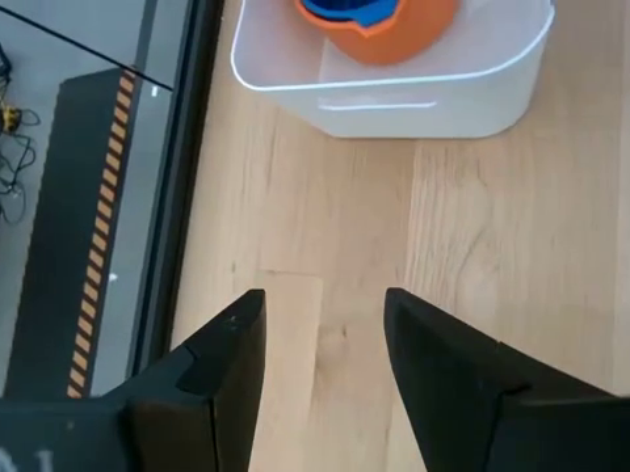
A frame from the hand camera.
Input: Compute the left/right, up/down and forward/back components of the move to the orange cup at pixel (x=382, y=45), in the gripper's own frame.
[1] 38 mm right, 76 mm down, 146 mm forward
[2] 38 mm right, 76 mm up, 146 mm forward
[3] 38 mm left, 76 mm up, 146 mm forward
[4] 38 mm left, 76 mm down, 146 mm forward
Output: [2]
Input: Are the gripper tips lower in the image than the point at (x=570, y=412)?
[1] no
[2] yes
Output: [1]
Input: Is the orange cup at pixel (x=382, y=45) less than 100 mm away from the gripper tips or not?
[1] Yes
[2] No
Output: [2]
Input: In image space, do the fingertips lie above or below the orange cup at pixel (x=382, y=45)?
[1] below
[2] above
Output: [1]
